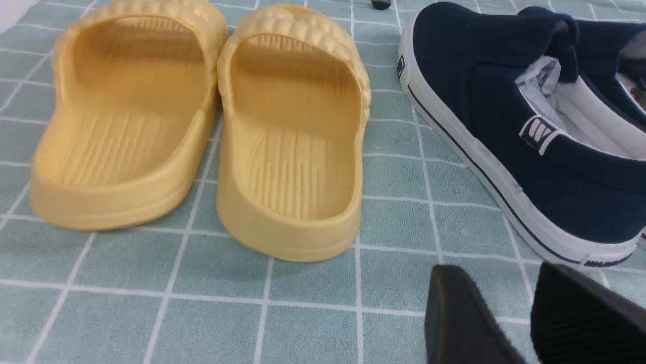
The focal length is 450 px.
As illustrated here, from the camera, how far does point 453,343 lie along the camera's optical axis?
85 mm

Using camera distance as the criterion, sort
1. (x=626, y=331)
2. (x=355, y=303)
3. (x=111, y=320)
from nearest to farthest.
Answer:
(x=626, y=331)
(x=111, y=320)
(x=355, y=303)

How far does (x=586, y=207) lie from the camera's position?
28.6cm

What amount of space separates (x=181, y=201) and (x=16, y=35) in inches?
9.54

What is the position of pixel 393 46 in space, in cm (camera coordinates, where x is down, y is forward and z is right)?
(-14.7, 47.4, 7.1)

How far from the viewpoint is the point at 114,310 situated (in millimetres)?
251

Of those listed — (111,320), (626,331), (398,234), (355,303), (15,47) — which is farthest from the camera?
(15,47)

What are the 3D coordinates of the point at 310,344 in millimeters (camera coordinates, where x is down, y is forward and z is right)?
(88, 255, -8)

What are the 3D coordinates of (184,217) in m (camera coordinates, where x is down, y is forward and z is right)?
(0.019, 0.296, -0.091)

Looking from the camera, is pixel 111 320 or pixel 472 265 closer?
pixel 111 320

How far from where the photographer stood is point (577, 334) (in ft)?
0.320

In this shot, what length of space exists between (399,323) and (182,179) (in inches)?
6.33

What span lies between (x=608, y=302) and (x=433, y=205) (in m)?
0.239

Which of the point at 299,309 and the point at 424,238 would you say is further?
the point at 424,238

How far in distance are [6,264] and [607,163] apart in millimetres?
351

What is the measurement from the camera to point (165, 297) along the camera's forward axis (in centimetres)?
25.9

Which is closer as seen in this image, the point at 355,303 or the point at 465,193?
the point at 355,303

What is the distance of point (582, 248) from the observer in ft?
0.969

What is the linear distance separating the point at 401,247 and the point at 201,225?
5.23 inches

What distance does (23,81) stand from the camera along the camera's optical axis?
0.361m

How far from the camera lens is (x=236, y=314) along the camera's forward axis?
0.851 feet

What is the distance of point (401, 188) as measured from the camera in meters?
0.341

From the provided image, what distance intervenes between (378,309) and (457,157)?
0.515 ft
